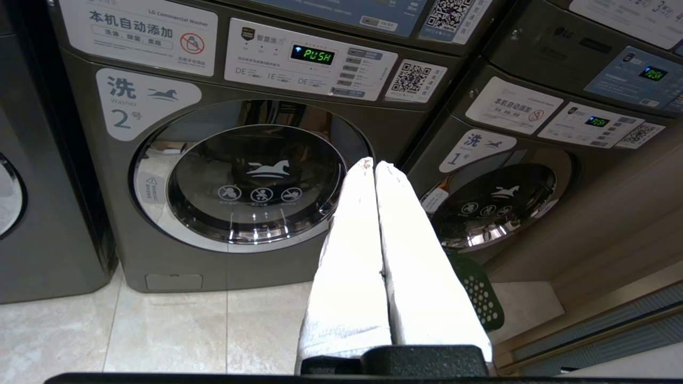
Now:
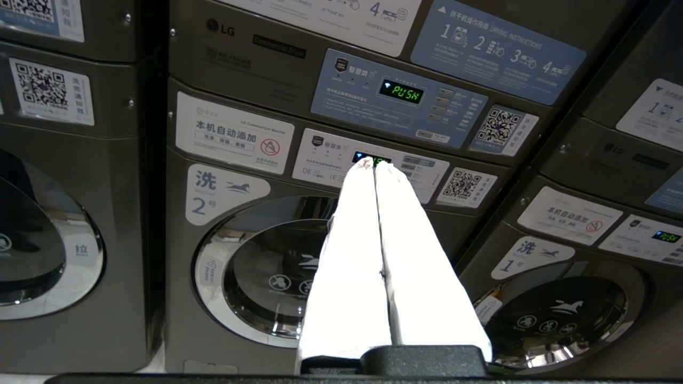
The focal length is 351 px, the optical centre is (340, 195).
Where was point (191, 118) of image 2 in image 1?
[81, 7]
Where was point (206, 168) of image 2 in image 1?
[119, 73]
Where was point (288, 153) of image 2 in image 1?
[215, 51]
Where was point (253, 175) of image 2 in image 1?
[178, 78]
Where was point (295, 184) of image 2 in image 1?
[230, 87]
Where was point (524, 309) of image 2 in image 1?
[468, 197]
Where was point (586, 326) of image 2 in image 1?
[519, 206]
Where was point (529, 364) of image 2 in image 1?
[469, 242]
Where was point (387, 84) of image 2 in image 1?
out of view
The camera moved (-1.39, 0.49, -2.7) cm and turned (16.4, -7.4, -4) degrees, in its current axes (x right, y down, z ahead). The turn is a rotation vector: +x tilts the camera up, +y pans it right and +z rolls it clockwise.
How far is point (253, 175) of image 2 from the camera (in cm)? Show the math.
Match in image 1: (178, 78)
Lens distortion: small
With the camera's turn undone = (178, 78) rotated by (-16.4, 7.4, 4) degrees = (241, 177)
Shift in x = 241 - 253 = -12 px
Pixels from centre = 241 - 340 = -99 px
Depth = (focal length · move right - pixels from centre · move ahead) / shift = (351 · (-1.39) - (-99) · (-2.7)) / (-12) = (-487.89 - 267.3) / (-12) = -755.19 / (-12) = 62.9 cm
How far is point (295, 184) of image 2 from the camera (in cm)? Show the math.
Match in image 1: (230, 87)
Lens distortion: small
With the camera's turn undone = (230, 87) rotated by (-16.4, 7.4, 4) degrees = (286, 187)
Shift in x = 286 - 295 = -9 px, too small to triangulate
Depth ≈ 65.2 cm
